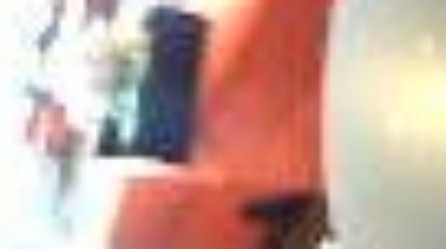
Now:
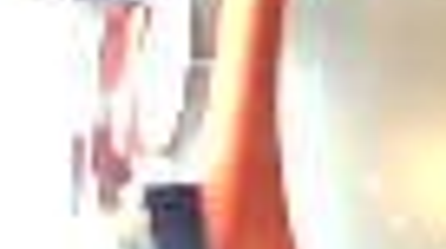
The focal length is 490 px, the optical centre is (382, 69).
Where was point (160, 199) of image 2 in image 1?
[169, 22]
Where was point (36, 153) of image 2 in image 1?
out of view
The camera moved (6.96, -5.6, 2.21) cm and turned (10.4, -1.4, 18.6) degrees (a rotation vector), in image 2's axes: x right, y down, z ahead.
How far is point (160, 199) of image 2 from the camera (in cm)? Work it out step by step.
Same point in image 1: (169, 22)
Lens distortion: too large to triangulate
Depth ≈ 109.0 cm
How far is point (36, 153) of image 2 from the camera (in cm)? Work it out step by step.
Same point in image 1: out of view, so can't triangulate
Depth ≈ 432.4 cm
